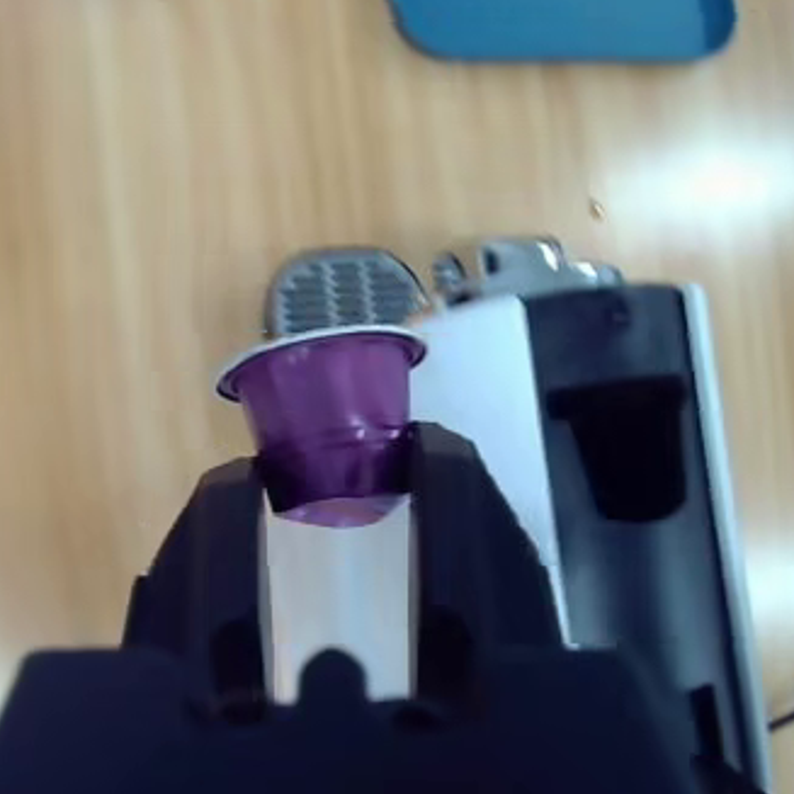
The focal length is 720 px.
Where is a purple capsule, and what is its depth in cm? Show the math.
Location: (331, 421)
Endpoints: (321, 331), (321, 523)
Size in the image = 523 − 331 = 192 px
Physical size ≈ 3.1 cm
Depth = focal length × physical size / size in the image = 720 × 3.1 / 192 = 11.6 cm
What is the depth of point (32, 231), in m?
0.34
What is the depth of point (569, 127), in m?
0.43
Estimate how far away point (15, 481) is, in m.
0.34
